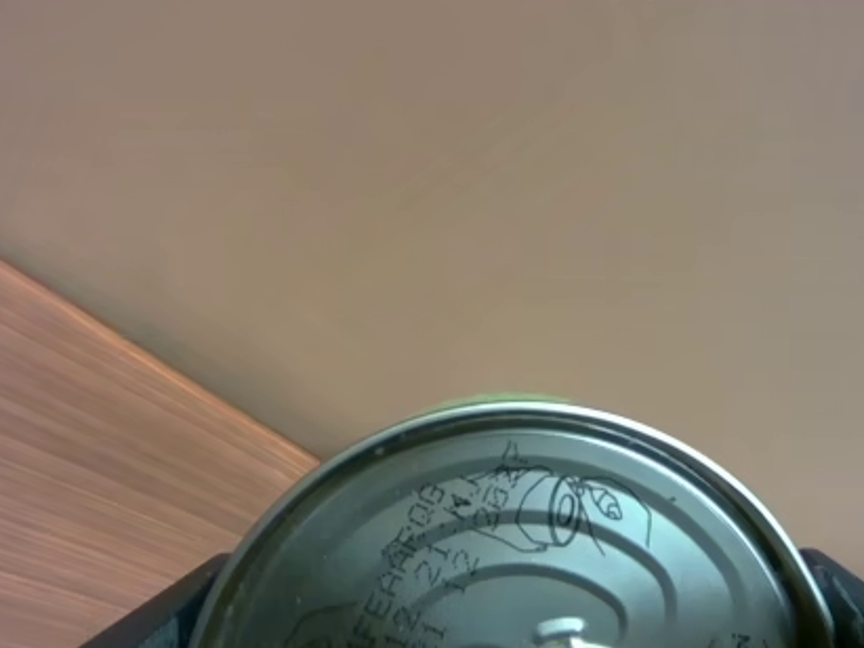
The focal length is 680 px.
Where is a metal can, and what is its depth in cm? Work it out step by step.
Position in the image: (518, 567)
Edges: (230, 562), (801, 562)
Size in the image = 801 - 230 = 571 px
True size ≈ 7.0 cm
Depth = focal length × true size / size in the image = 680 × 7.0 / 571 = 8.3 cm
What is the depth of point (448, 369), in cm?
54.3
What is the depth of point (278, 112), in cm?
38.8
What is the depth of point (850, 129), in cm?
38.9
